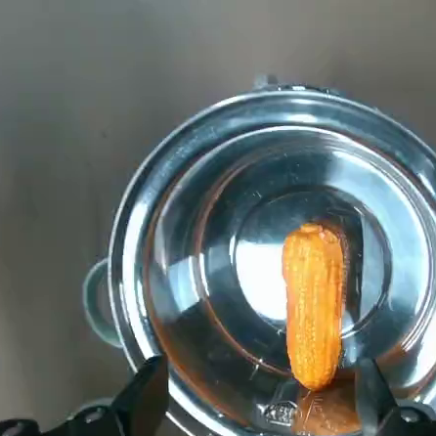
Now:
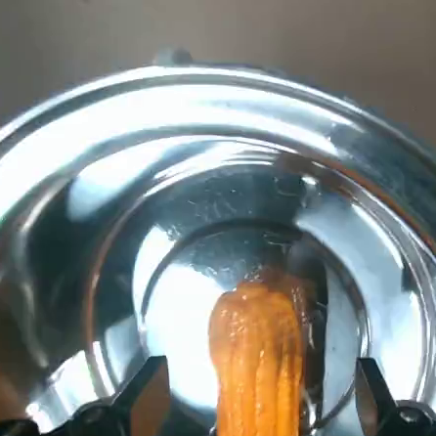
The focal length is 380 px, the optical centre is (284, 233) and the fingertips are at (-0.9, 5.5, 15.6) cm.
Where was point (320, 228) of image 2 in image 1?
[357, 190]
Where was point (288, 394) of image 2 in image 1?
[335, 295]
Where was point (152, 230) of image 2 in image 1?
[242, 192]
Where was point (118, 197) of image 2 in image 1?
[219, 172]
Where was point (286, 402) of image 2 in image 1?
[333, 300]
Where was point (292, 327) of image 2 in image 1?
[338, 252]
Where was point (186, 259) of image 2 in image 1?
[264, 211]
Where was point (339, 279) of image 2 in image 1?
[370, 224]
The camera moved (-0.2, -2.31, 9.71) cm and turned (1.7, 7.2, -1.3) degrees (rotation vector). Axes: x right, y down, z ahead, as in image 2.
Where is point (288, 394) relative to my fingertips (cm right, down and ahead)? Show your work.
In image 1: (335, 295)
Lens distortion: small
Without the rotation = (335, 295) rotated by (-1.7, -7.2, 1.3) degrees = (286, 307)
Disparity in y = 307 - 394 = -87 px
Pixels from centre = 307 - 233 = 74 px
Depth = (focal length · move down - pixels from centre · move ahead) / disparity = (380 · (-2.31) - 74 · 9.71) / (-87) = (-877.8 - 718.54) / (-87) = -1596.34 / (-87) = 18.3 cm
Right of the camera = (x - centre x) · depth / focal length = (288 - 284) · 18.3 / 380 = 0.2 cm
Down from the camera = (y - centre y) · depth / focal length = (394 - 233) · 18.3 / 380 = 7.8 cm
From the fingertips = (right, down, depth) - fingertips = (0.2, 7.8, 18.3) - (-0.9, 5.5, 15.6) = (1.1, 2.3, 2.7) cm
Between the fingers? no
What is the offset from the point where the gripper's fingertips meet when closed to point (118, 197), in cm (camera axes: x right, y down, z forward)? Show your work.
In image 1: (219, 172)
Lens distortion: small
Without the rotation = (219, 172) rotated by (-1.7, -7.2, 1.3) degrees = (170, 180)
Disparity in x = 170 - 118 = 52 px
Pixels from centre = 170 - 284 = -114 px
Depth = (focal length · move right - pixels from centre · move ahead) / disparity = (380 · (-0.2) - (-114) · 9.71) / 52 = (-76 - (-1106.94)) / 52 = 1030.94 / 52 = 19.8 cm
Right of the camera = (x - centre x) · depth / focal length = (118 - 284) · 19.8 / 380 = -8.6 cm
Down from the camera = (y - centre y) · depth / focal length = (197 - 233) · 19.8 / 380 = -1.9 cm
From the fingertips = (right, down, depth) - fingertips = (-8.6, -1.9, 19.8) - (-0.9, 5.5, 15.6) = (-7.7, -7.4, 4.2) cm
Between the fingers? no
